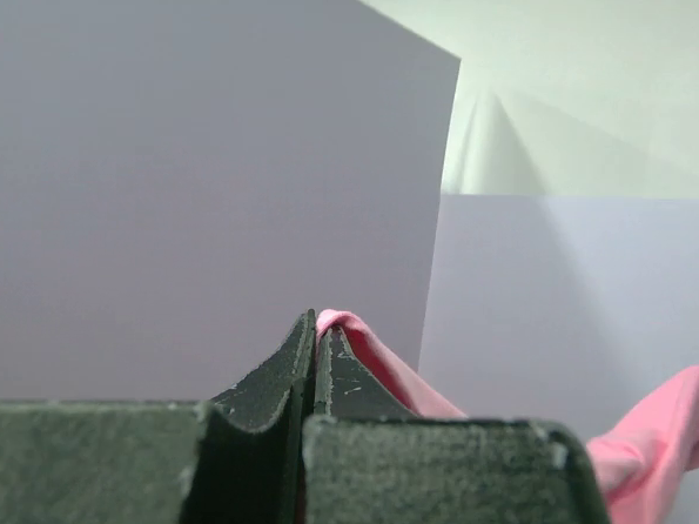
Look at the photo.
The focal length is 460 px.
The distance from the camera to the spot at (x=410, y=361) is 114 centimetres.
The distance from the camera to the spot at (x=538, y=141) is 102 centimetres.
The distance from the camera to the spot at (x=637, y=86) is 89 centimetres.
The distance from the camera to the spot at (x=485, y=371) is 101 centimetres.
